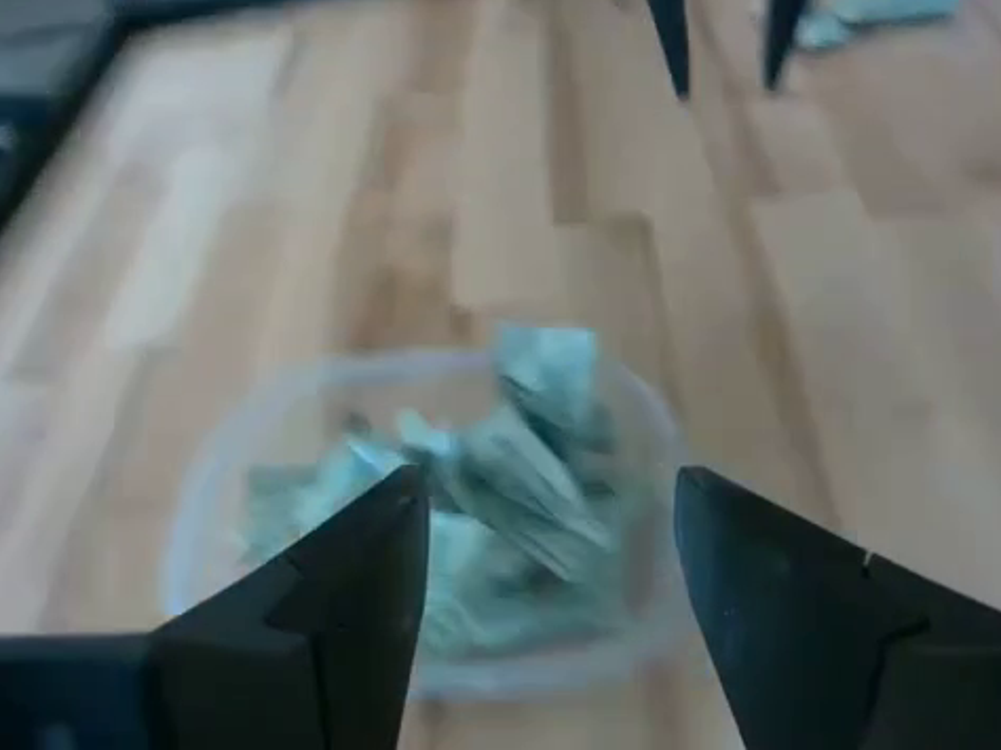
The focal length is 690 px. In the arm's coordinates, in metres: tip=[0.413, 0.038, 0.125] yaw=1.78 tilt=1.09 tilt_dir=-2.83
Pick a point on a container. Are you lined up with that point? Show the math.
Container: pixel (281, 429)
Spot straight below the gripper: (605, 707)
Gap right in the image ≈ -0.116 m
Gap up in the image ≈ 0.108 m
Image right, in the arm's axes = (cos(yaw), sin(yaw)) = (cos(1.78), sin(1.78)) = (-0.208, 0.978)
Image up, in the arm's axes = (-sin(yaw), cos(yaw)) = (-0.978, -0.208)
Move = gap right · image right + gap up · image up = -0.116 · (-0.208, 0.978) + 0.108 · (-0.978, -0.208) = (-0.081, -0.136) m
Target = tip + move = (0.413, 0.038) + (-0.081, -0.136) = (0.332, -0.098) m
Length of the move = √((-0.081)² + (-0.136)²) = 0.158 m
Lined up (within 0.02 m)? 0.158 ≥ 0.02, so no
